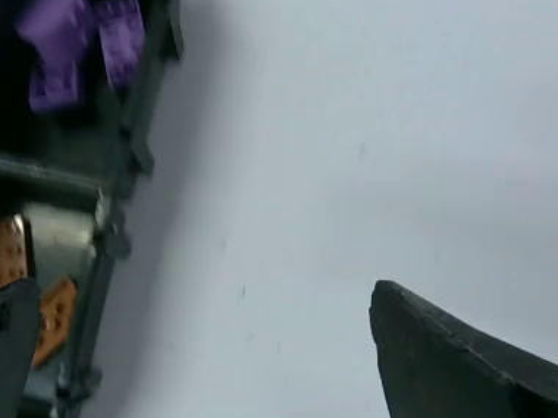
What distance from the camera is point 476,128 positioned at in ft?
1.420

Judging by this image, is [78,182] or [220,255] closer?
[78,182]

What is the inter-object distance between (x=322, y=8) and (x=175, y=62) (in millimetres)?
119

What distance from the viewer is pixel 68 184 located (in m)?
0.324

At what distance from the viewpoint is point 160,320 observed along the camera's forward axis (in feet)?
1.298

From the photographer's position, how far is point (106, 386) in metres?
0.385

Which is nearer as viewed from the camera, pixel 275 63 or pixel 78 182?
pixel 78 182

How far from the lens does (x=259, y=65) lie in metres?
0.434

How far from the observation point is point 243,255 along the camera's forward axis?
407 mm

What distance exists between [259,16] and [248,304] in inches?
8.51

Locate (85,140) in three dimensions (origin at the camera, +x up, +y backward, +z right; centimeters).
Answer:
(5.0, -41.1, -14.1)

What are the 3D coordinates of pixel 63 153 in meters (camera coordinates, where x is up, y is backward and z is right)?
(0.041, -0.409, -0.157)

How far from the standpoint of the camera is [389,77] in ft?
1.434

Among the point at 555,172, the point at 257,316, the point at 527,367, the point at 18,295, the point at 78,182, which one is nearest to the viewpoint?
the point at 527,367

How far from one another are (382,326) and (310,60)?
0.326m

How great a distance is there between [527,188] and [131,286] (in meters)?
0.289

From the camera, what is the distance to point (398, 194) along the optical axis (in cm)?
42.1

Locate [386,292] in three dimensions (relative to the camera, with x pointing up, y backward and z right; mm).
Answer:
(-20, -140, 25)

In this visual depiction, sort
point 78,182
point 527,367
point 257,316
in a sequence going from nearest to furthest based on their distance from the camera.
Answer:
point 527,367, point 78,182, point 257,316

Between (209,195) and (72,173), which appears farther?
(209,195)

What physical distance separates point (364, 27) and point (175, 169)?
0.584 feet

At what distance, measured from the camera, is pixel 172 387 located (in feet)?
1.271

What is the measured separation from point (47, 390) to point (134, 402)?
6.0 centimetres
